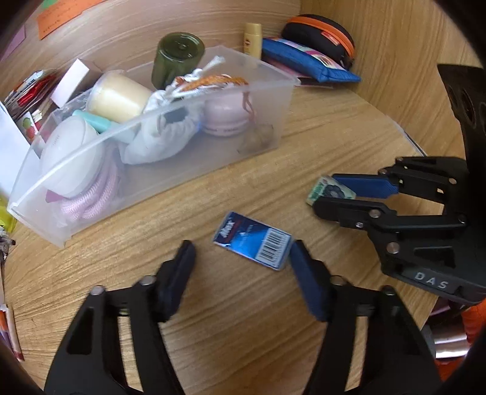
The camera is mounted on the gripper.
**Question:** Length of the blue staple box near (254, 240) (longest side)? Answer in cm.
**Answer:** At its longest, the blue staple box near (254, 240) measures roughly 5.1 cm.

